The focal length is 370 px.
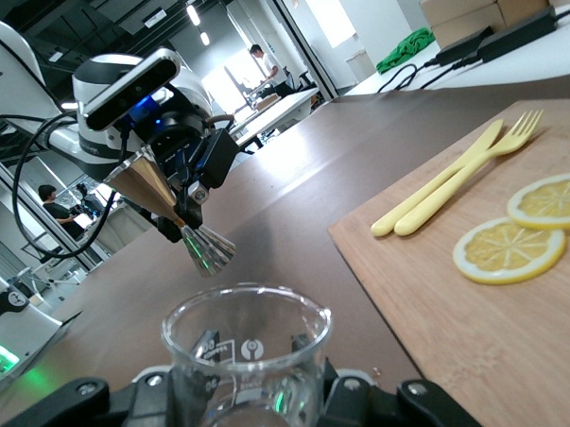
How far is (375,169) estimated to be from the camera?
515mm

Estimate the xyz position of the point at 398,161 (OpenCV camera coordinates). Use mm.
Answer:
(151, -70, 489)

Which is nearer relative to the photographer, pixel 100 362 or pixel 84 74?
pixel 84 74

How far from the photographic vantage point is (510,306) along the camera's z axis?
182mm

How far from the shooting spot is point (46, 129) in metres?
0.478

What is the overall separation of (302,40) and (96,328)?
3.835ft

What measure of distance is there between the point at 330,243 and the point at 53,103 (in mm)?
421

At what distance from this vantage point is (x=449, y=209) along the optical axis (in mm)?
286

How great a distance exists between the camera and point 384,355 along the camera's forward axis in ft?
0.748

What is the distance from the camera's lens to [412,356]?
19.4 centimetres

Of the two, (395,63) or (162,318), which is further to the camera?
(395,63)

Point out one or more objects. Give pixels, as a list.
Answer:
- beaker [245, 353]

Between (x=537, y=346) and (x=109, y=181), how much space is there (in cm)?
30.1

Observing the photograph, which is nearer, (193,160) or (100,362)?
(193,160)

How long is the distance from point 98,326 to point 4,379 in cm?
25.5

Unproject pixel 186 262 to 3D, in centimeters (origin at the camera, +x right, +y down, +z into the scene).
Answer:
(-18.8, 9.3, 69.8)

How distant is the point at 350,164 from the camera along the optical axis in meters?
0.605

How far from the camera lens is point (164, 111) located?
0.393m
